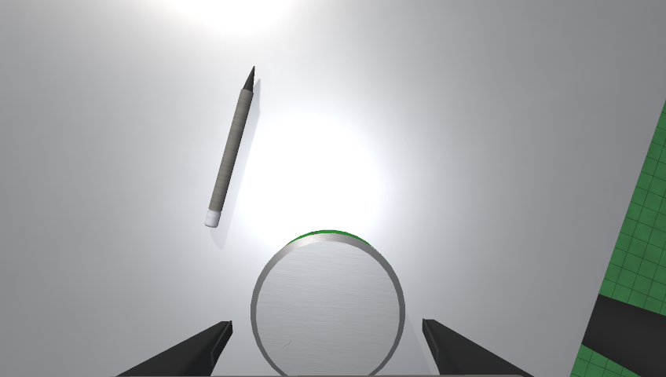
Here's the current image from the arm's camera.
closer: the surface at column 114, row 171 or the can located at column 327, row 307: the can located at column 327, row 307
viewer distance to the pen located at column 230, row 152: 8.1 in
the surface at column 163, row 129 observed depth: 8.4 in
